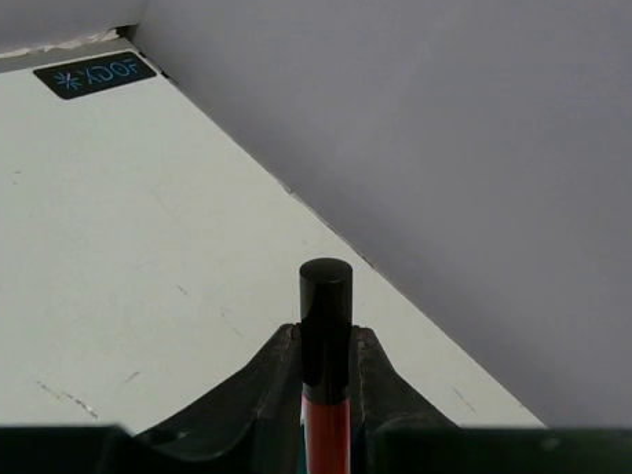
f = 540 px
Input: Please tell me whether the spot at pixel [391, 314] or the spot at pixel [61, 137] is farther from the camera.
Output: For the spot at pixel [391, 314] versus the spot at pixel [61, 137], the deeper object is the spot at pixel [391, 314].
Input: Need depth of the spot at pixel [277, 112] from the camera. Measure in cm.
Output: From the lens, the spot at pixel [277, 112] is about 53.8 cm away.
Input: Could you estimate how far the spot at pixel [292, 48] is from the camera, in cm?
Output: Judging by eye, the spot at pixel [292, 48] is 50.5 cm from the camera.
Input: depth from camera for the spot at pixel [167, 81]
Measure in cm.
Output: The spot at pixel [167, 81] appears at a camera distance of 52.1 cm.
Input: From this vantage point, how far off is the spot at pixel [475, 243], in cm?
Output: The spot at pixel [475, 243] is at a depth of 50.4 cm.
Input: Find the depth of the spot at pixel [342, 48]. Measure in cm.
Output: The spot at pixel [342, 48] sits 48.4 cm from the camera.
